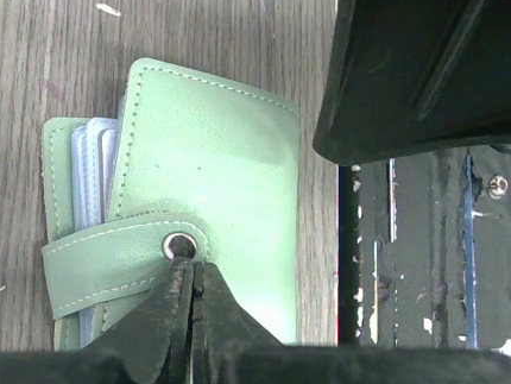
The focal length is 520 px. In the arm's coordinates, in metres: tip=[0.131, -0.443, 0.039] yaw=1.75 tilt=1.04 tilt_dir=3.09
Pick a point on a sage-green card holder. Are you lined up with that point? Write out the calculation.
Sage-green card holder: at (204, 205)
Where the gripper would land if lowered vertically: (161, 269)
Error right in the picture ≈ 0.006 m
Error up in the picture ≈ 0.019 m
Picture right, in the arm's axes = (cos(yaw), sin(yaw)) = (cos(1.75), sin(1.75)) = (-0.178, 0.984)
Picture up, in the arm's axes = (-sin(yaw), cos(yaw)) = (-0.984, -0.178)
Move = error right · picture right + error up · picture up = 0.006 · (-0.178, 0.984) + 0.019 · (-0.984, -0.178) = (-0.020, 0.003) m
Target = tip + move = (0.131, -0.443) + (-0.020, 0.003) = (0.111, -0.440) m
Length of the move = √((-0.020)² + 0.003²) = 0.02022 m
Lined up (within 0.02 m)? 0.02022 ≥ 0.02, so no
